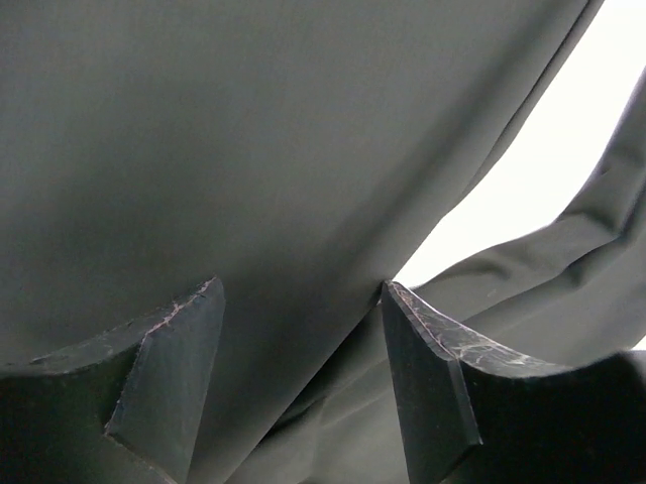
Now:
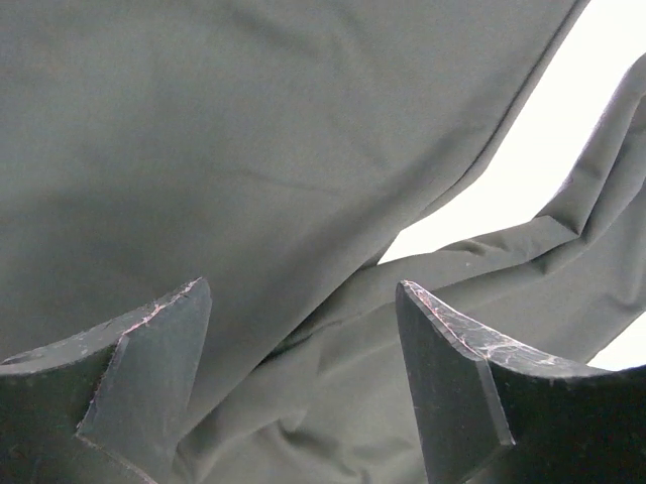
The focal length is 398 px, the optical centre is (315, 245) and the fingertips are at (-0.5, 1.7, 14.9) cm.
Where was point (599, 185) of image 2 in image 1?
[640, 173]
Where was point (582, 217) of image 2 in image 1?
[620, 213]
